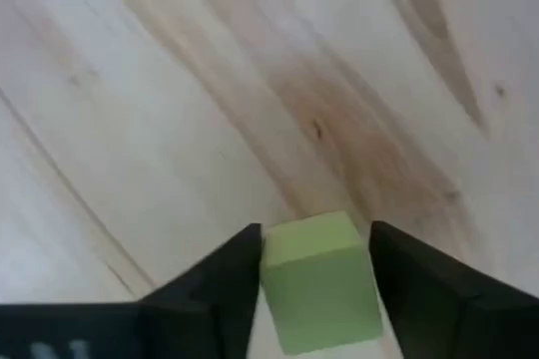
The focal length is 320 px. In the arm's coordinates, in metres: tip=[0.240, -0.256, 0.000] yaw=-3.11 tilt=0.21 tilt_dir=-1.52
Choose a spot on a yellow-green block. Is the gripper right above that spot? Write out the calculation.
Yellow-green block: pixel (318, 281)
Spot straight below the gripper: (317, 236)
Gap right in the picture ~ -0.002 m
Gap up in the picture ~ -0.003 m
Picture right, in the arm's axes = (cos(yaw), sin(yaw)) = (cos(-3.11), sin(-3.11)) = (-1.000, -0.032)
Picture up, in the arm's axes = (-sin(yaw), cos(yaw)) = (0.032, -1.000)
Move = gap right * picture right + gap up * picture up = -0.002 * (-1.000, -0.032) + (-0.003) * (0.032, -1.000) = (0.002, 0.003) m
New position = tip + move = (0.240, -0.256) + (0.002, 0.003) = (0.242, -0.253) m
Distance to move = sqrt(0.002**2 + 0.003**2) = 0.004 m
Lined up (within 0.02 m)? 0.004 < 0.02, so yes
